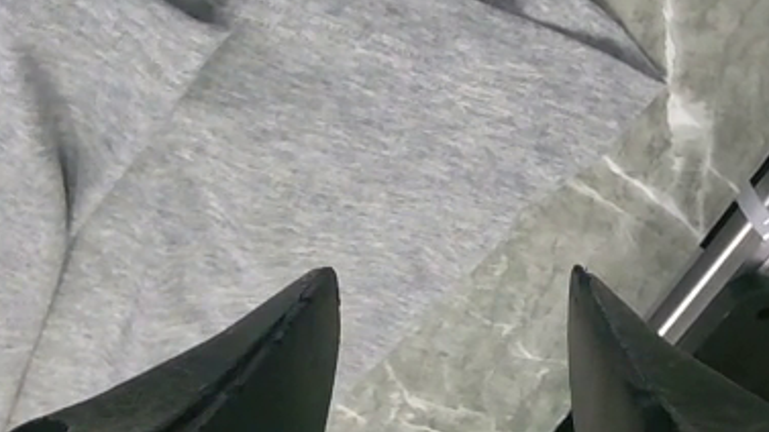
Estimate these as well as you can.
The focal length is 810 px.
Input: Does the grey cloth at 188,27 sit on the left-hand side of the gripper in this picture?
Output: Yep
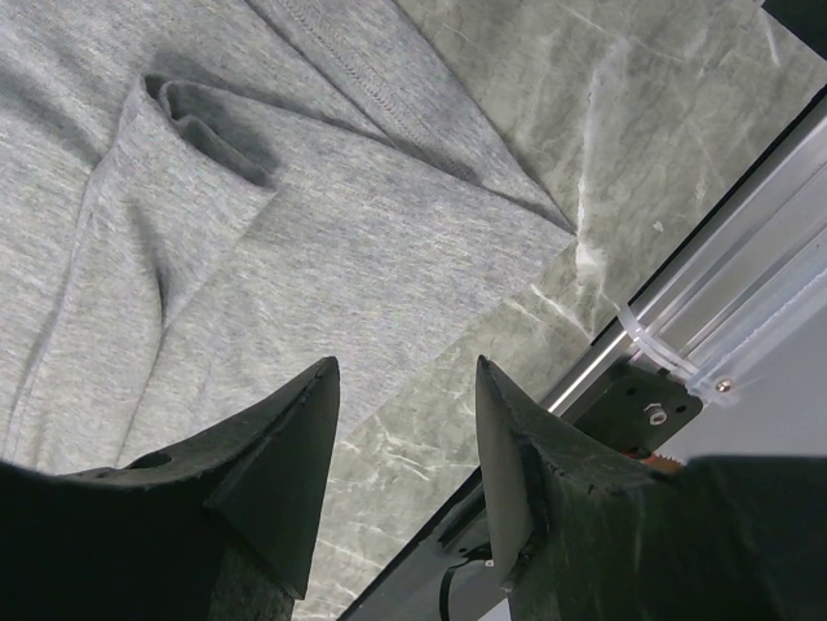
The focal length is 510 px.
Input: Does the grey fabric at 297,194 sit on the left-hand side of the gripper in this picture?
Output: Yep
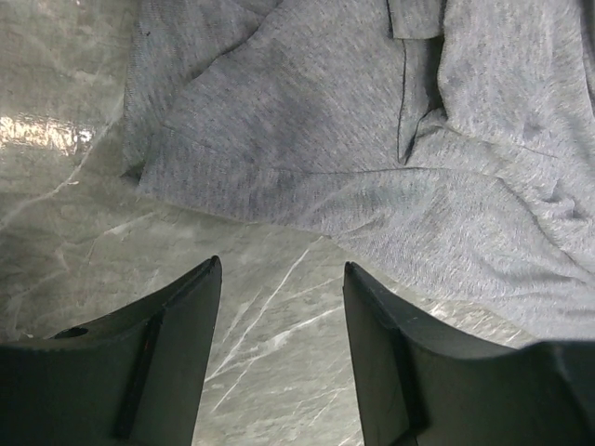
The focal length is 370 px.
Input: Does the grey cloth at 420,134 sit on the left-hand side of the gripper in this picture?
Output: Nope
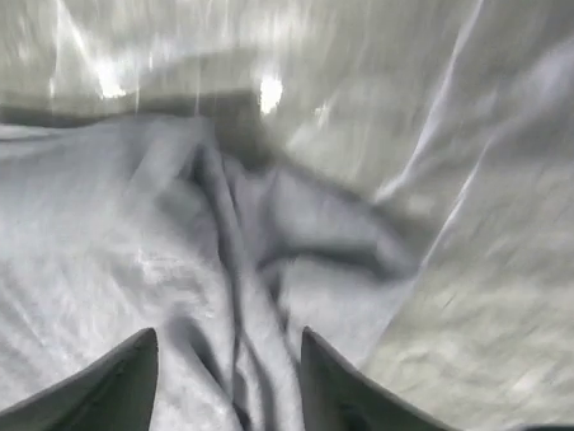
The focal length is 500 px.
Input: Does the grey cloth at 13,249 sit on the left-hand side of the gripper in this picture?
Output: Yep
